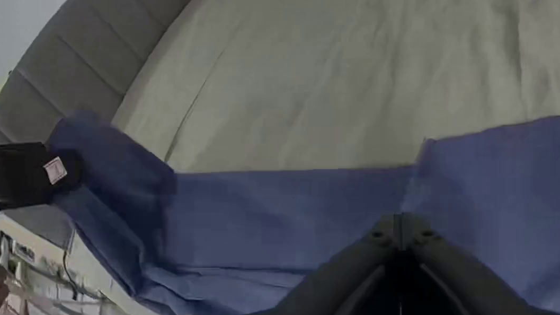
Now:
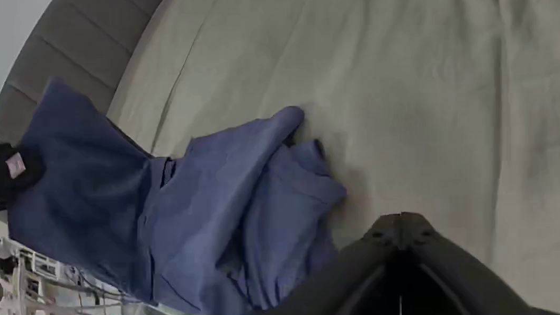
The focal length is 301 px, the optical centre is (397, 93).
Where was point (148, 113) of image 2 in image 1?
[159, 130]
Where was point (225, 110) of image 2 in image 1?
[243, 147]
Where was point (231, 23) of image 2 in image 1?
[253, 57]
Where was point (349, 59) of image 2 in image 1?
[374, 120]
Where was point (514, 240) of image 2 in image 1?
hidden
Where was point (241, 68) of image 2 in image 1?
[262, 108]
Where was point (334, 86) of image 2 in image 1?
[358, 146]
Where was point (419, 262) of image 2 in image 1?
on the gripper
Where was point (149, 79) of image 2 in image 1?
[161, 95]
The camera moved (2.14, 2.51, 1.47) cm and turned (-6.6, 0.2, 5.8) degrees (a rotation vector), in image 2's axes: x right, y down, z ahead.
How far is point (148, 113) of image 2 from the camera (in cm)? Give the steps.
In image 1: (159, 130)
Lens distortion: too large to triangulate
Depth by eye ≈ 42.1 cm
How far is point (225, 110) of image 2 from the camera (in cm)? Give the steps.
In image 1: (243, 147)
Lens distortion: too large to triangulate
Depth by eye ≈ 30.7 cm
